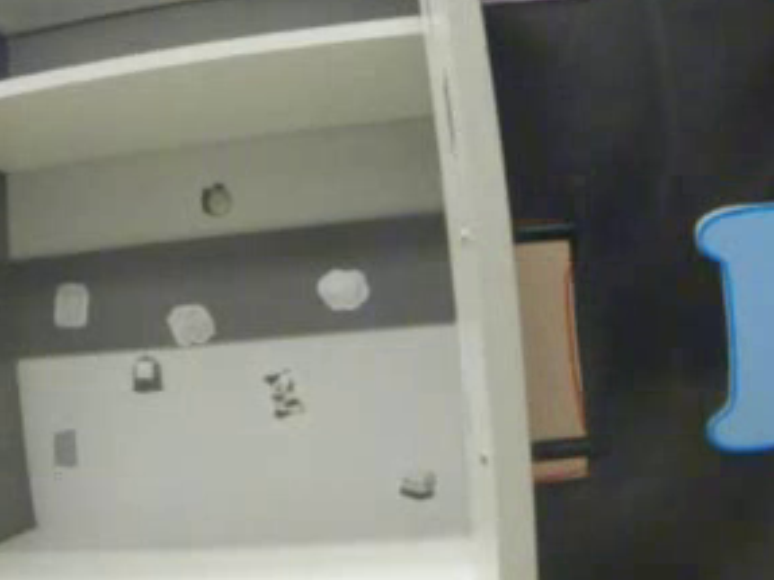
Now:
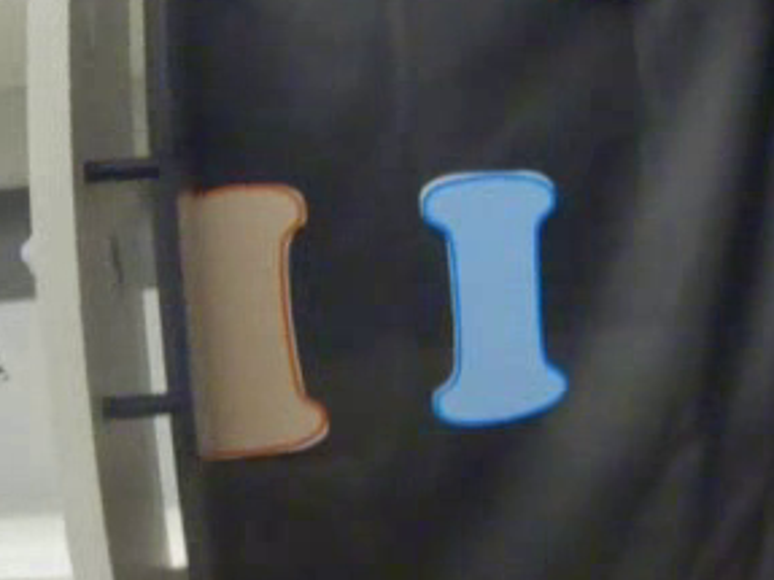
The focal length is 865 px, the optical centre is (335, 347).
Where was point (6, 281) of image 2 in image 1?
[301, 316]
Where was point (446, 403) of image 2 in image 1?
[720, 430]
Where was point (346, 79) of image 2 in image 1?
[618, 114]
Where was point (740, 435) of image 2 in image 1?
out of view
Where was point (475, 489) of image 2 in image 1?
[748, 513]
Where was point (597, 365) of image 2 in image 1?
out of view
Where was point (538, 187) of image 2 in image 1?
out of view
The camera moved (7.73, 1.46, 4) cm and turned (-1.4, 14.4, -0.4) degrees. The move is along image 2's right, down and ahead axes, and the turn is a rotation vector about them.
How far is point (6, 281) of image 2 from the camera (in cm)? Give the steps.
In image 1: (301, 316)
Lens distortion: too large to triangulate
Depth ≈ 80.0 cm
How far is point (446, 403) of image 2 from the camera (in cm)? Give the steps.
In image 1: (720, 430)
Lens distortion: too large to triangulate
Depth ≈ 95.8 cm
